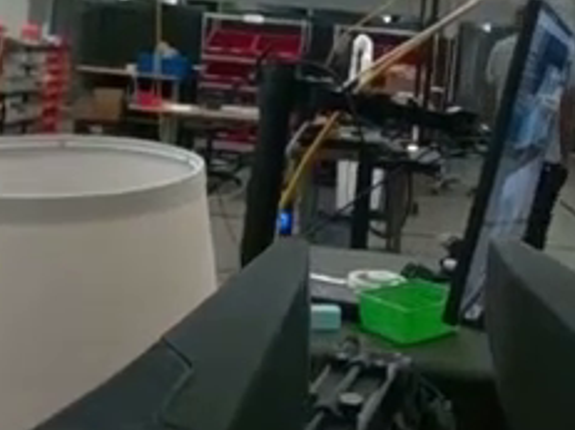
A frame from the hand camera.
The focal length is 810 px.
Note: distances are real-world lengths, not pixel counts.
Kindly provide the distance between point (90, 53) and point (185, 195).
roughly 202.5 inches
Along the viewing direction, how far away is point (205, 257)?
roughly 21.6 inches
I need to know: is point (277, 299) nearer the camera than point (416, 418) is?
yes
